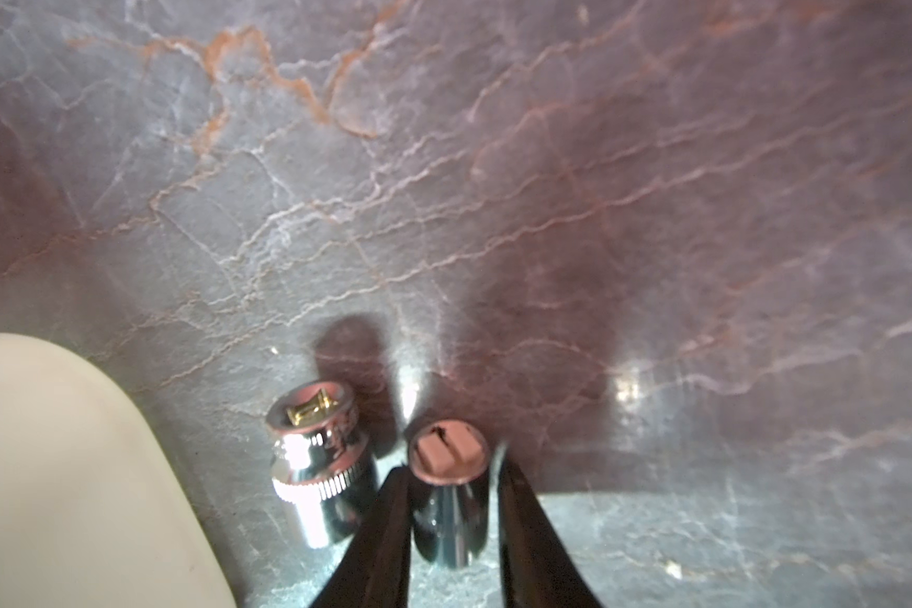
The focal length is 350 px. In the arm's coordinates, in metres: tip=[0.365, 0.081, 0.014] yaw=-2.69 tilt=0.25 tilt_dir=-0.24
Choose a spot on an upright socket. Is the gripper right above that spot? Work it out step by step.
Upright socket: at (450, 502)
Spot straight below the gripper: (451, 491)
Error right in the picture ≈ 0.002 m
Error up in the picture ≈ 0.011 m, after correcting for the viewing angle (in raw pixels, the point is below the landing spot)
Picture right, in the arm's axes = (cos(yaw), sin(yaw)) = (cos(-2.69), sin(-2.69)) = (-0.900, -0.436)
Picture up, in the arm's axes = (-sin(yaw), cos(yaw)) = (0.436, -0.900)
Move = error right * picture right + error up * picture up = 0.002 * (-0.900, -0.436) + 0.011 * (0.436, -0.900) = (0.003, -0.011) m
New position = tip + move = (0.365, 0.081) + (0.003, -0.011) = (0.368, 0.070) m
Length of the move = sqrt(0.003^2 + (-0.011)^2) = 0.011 m
Lined up (within 0.02 m)? 0.011 < 0.02, so yes
